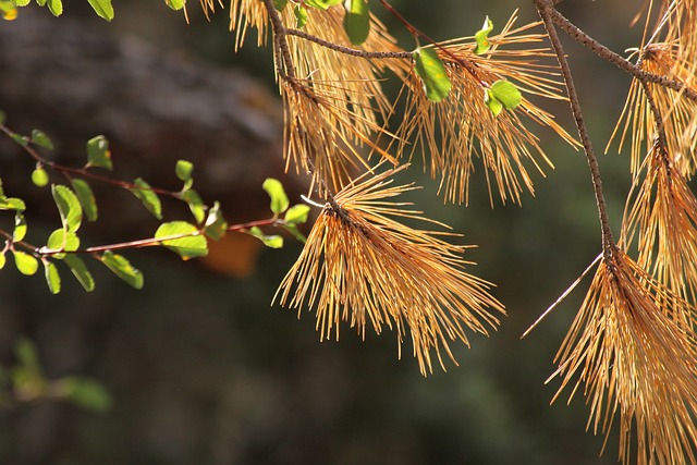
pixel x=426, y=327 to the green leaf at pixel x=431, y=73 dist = 20.8 centimetres
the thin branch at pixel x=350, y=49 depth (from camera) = 89.4 centimetres
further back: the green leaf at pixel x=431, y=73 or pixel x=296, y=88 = pixel x=296, y=88
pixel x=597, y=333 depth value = 96.2 centimetres
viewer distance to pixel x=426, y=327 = 96.3 centimetres
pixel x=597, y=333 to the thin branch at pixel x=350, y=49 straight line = 26.5 centimetres
